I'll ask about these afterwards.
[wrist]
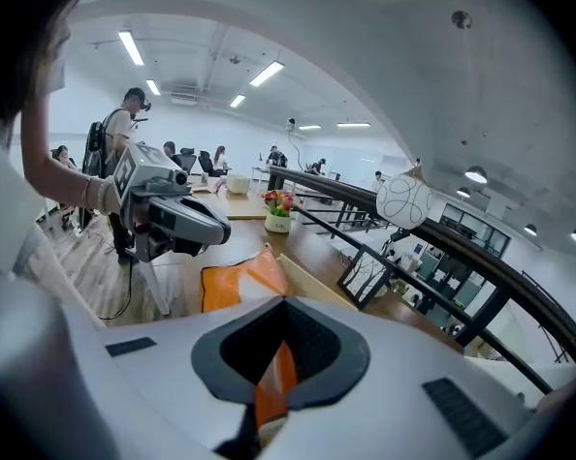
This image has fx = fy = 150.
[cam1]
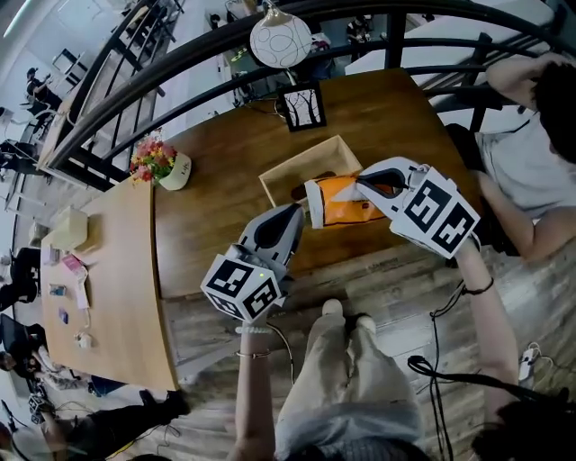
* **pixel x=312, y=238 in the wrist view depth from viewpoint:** 71.4 cm
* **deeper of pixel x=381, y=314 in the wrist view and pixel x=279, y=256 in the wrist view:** pixel x=279, y=256 in the wrist view
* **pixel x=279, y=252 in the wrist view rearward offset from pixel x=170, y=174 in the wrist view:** 37.8 cm
